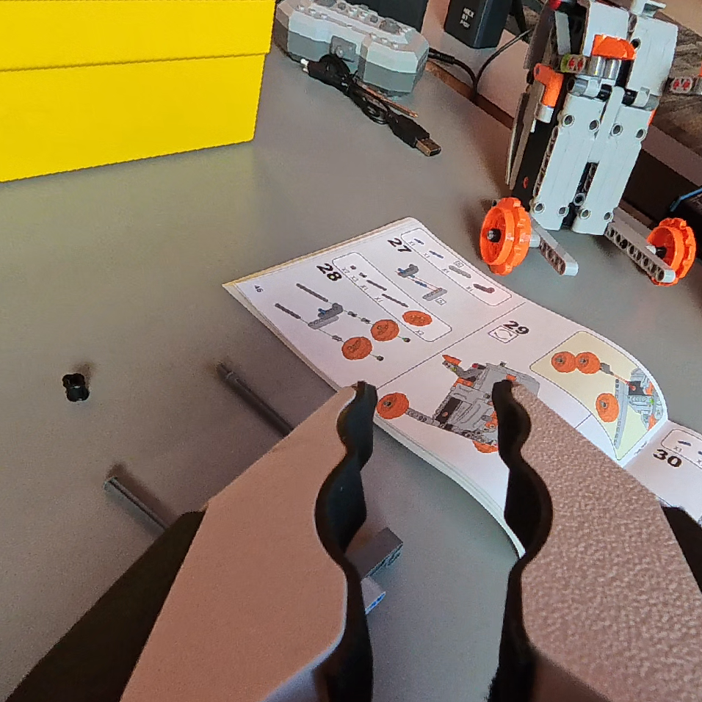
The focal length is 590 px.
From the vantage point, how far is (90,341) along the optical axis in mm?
254

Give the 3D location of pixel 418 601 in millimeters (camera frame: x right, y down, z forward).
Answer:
(23, 87, 191)

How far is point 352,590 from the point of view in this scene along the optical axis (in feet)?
0.25

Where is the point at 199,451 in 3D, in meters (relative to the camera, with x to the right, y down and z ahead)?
(-0.053, 0.039, 0.223)

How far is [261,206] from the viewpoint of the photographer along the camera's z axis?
34.3cm

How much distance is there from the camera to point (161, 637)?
0.07 m

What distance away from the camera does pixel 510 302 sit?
1.027 feet

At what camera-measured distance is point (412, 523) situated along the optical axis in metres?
0.21

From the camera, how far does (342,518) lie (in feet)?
0.33

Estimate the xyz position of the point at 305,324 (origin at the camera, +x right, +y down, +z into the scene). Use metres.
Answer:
(-0.018, -0.009, 0.280)

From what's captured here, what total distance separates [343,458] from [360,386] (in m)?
0.03

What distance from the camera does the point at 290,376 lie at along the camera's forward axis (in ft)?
0.84

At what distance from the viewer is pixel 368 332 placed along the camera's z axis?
11.13 inches
